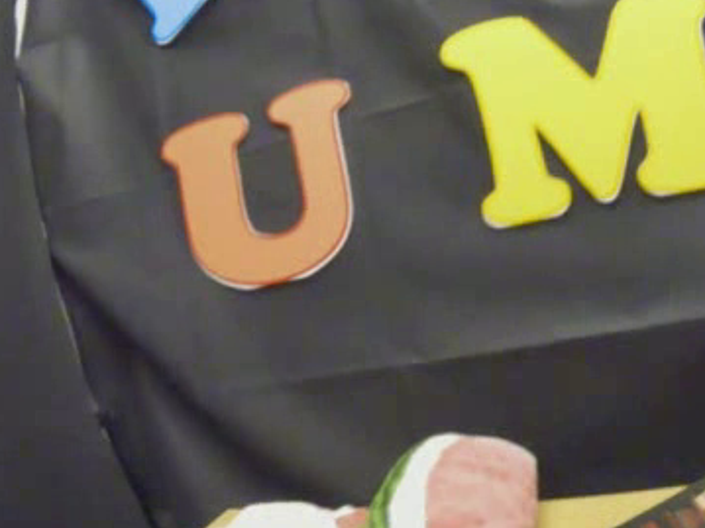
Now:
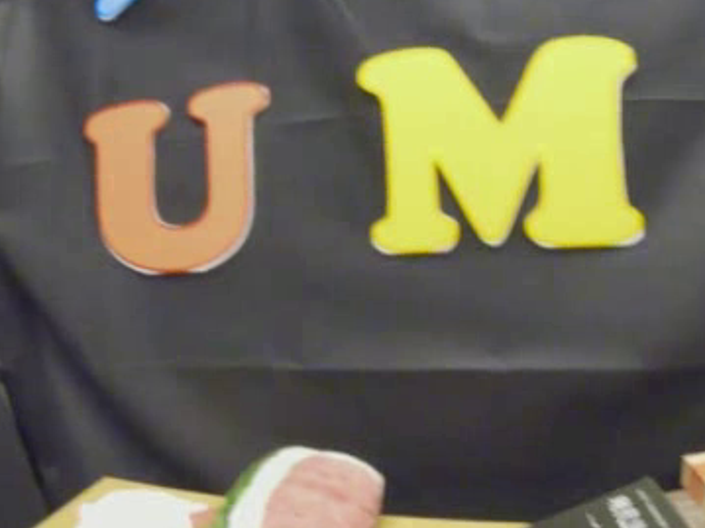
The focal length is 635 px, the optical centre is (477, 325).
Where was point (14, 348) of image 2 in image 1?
[112, 390]
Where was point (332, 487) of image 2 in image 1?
[492, 467]
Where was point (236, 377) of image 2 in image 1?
[356, 383]
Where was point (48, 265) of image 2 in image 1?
[139, 298]
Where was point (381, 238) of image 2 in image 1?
[493, 212]
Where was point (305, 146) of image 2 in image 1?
[396, 133]
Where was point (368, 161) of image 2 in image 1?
[466, 137]
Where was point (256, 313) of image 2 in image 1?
[369, 311]
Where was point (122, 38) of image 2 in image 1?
[184, 58]
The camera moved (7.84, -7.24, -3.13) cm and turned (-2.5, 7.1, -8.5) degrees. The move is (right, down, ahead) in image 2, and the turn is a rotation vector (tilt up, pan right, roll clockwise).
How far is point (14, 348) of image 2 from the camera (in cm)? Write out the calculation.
Same point in image 1: (112, 390)
Lens distortion: too large to triangulate
Estimated depth ≈ 93.0 cm
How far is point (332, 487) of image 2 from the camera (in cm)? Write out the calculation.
Same point in image 1: (492, 467)
Lens distortion: too large to triangulate
Estimated depth ≈ 64.6 cm
